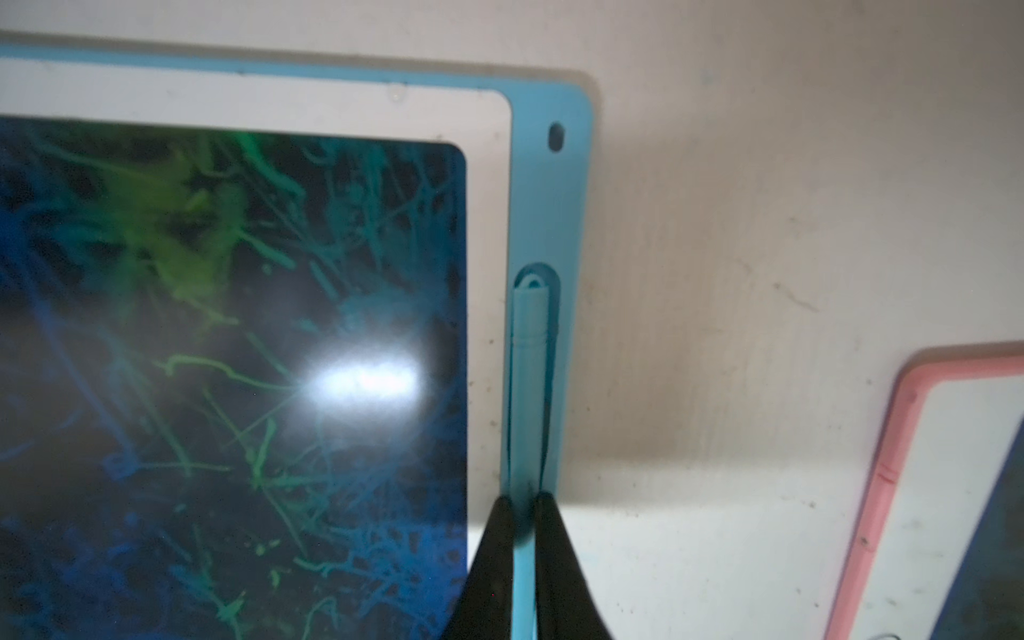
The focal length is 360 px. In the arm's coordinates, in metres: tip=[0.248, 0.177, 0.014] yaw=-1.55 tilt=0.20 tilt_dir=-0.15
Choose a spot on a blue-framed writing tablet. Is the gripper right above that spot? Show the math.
Blue-framed writing tablet: at (549, 193)
Where the gripper would land: (515, 508)
Error right in the picture ~ 0.006 m
Error up in the picture ~ 0.078 m
Picture right, in the arm's axes = (cos(yaw), sin(yaw)) = (cos(-1.55), sin(-1.55)) = (0.021, -1.000)
Picture up, in the arm's axes = (-sin(yaw), cos(yaw)) = (1.000, 0.021)
Move = error right * picture right + error up * picture up = 0.006 * (0.021, -1.000) + 0.078 * (1.000, 0.021) = (0.078, -0.004) m
New position = tip + move = (0.248, 0.177) + (0.078, -0.004) = (0.326, 0.173) m
Distance to move = sqrt(0.078**2 + (-0.004)**2) = 0.078 m
Lined up (within 0.02 m)? 0.078 >= 0.02, so no
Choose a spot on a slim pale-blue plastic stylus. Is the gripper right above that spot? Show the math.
Slim pale-blue plastic stylus: at (529, 388)
Where the gripper would land: (515, 508)
Error right in the picture ~ 0.003 m
Error up in the picture ~ 0.035 m
Picture right, in the arm's axes = (cos(yaw), sin(yaw)) = (cos(-1.55), sin(-1.55)) = (0.021, -1.000)
Picture up, in the arm's axes = (-sin(yaw), cos(yaw)) = (1.000, 0.021)
Move = error right * picture right + error up * picture up = 0.003 * (0.021, -1.000) + 0.035 * (1.000, 0.021) = (0.035, -0.002) m
New position = tip + move = (0.248, 0.177) + (0.035, -0.002) = (0.283, 0.175) m
Distance to move = sqrt(0.035**2 + (-0.002)**2) = 0.035 m
Lined up (within 0.02 m)? 0.035 >= 0.02, so no
